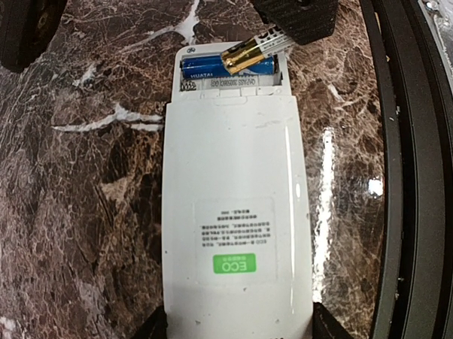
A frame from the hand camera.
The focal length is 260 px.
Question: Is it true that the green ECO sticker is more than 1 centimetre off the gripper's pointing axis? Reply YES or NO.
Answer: YES

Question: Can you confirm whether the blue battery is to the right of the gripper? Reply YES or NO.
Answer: NO

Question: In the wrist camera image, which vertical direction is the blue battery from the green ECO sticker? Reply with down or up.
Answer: up

